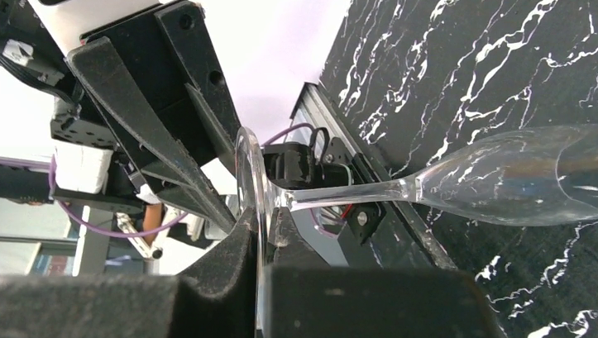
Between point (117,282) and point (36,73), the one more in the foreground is point (117,282).
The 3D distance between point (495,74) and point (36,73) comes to sixteen inches.
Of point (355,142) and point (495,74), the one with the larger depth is point (355,142).
